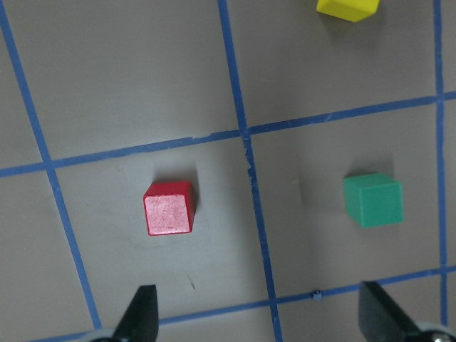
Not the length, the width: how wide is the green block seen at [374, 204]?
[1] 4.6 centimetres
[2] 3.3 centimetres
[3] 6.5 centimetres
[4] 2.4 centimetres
3
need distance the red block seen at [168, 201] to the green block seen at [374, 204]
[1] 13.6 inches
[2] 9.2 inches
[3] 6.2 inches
2
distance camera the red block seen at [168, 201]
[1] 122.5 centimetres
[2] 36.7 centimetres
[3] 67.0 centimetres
2
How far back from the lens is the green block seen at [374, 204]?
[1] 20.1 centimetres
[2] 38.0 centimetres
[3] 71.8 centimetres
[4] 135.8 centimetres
2
